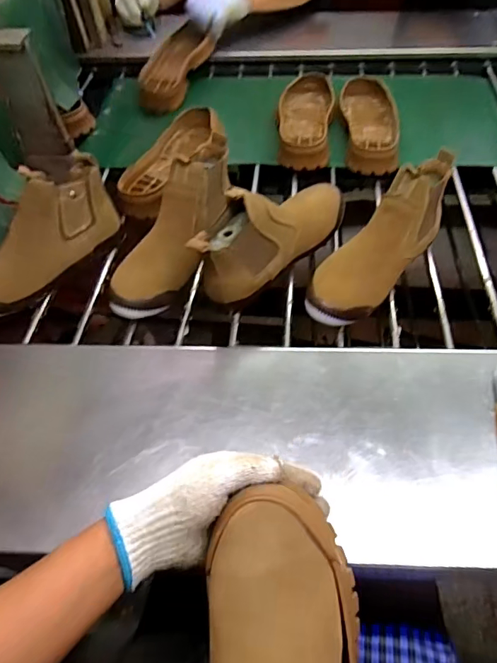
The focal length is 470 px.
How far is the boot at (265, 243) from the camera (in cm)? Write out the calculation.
Edge pixels: (203, 291), (339, 189)
Actual span: about 23.4 cm
Span in pixels = sqrt((339 - 203)^2 + (291 - 189)^2) = 170 px
Depth = focal length * actual span / span in pixels = 470 * 23.4 / 170 = 64.7 cm
